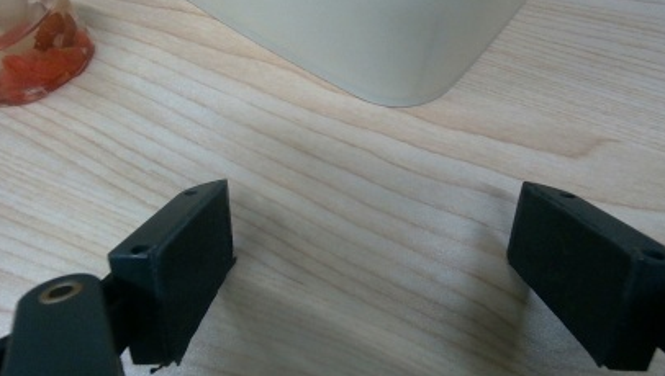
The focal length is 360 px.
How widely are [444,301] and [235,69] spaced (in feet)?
0.363

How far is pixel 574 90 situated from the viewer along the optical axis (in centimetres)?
13.1

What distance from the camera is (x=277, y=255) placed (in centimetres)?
10.3

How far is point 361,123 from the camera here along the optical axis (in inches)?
4.91

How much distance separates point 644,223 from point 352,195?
3.48 inches

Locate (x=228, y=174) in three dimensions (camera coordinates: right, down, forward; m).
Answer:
(-0.034, -0.005, 0.116)

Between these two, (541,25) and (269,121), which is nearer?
(269,121)

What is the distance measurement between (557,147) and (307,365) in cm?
10.6

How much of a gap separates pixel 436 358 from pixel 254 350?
47 millimetres

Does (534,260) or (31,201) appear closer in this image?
(534,260)

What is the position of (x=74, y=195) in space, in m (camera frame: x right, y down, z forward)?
(-0.082, 0.002, 0.113)

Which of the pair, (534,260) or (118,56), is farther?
(118,56)

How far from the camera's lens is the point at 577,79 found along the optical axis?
0.133 m

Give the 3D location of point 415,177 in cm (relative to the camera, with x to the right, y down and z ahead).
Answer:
(2.7, -0.3, 11.4)

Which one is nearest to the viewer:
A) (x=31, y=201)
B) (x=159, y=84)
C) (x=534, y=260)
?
(x=534, y=260)

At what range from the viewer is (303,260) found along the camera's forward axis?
102 millimetres

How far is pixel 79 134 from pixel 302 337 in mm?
104

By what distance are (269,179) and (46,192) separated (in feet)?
0.235

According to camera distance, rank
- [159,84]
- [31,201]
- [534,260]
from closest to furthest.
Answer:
[534,260] < [31,201] < [159,84]

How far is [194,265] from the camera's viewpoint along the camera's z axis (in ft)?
0.241

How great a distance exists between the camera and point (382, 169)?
11.6cm

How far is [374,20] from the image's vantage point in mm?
98

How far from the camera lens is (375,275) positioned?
0.329 feet
